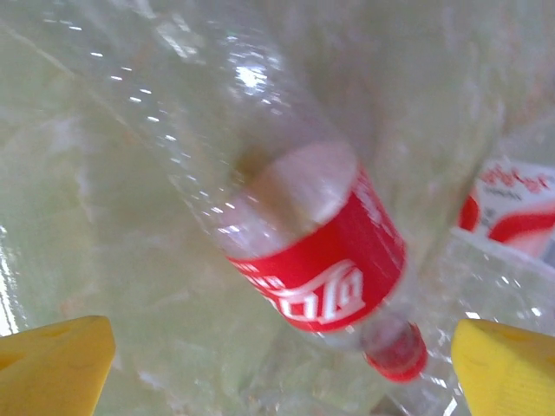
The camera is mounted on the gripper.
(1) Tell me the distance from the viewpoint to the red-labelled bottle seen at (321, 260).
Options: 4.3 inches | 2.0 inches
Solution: 4.3 inches
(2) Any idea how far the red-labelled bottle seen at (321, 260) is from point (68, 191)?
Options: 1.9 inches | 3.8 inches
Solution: 3.8 inches
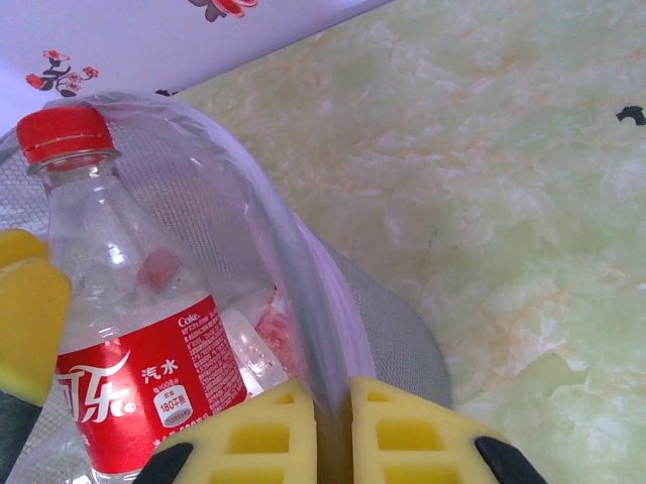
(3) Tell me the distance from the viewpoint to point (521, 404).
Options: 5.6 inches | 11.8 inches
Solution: 11.8 inches
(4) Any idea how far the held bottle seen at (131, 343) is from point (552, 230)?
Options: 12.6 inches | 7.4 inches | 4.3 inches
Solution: 12.6 inches
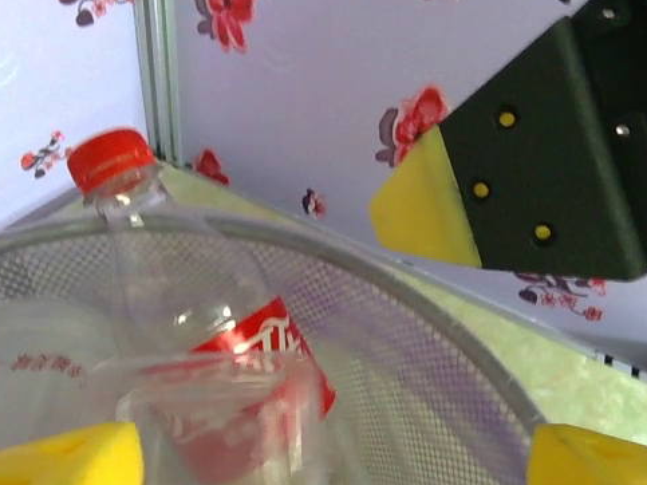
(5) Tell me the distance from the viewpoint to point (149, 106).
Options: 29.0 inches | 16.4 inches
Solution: 29.0 inches
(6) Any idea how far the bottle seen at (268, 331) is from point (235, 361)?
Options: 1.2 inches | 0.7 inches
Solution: 0.7 inches
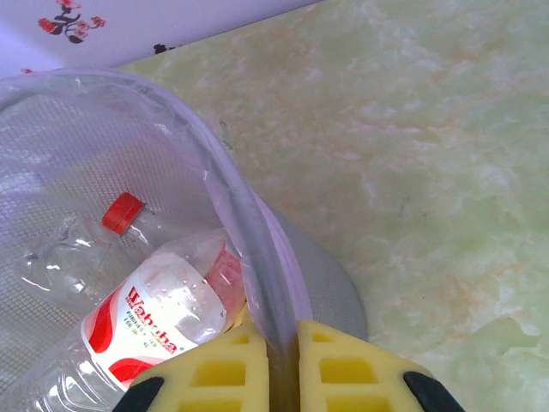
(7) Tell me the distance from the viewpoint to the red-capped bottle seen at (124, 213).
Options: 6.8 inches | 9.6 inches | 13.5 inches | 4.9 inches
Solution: 9.6 inches
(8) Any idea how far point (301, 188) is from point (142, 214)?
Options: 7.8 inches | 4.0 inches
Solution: 7.8 inches
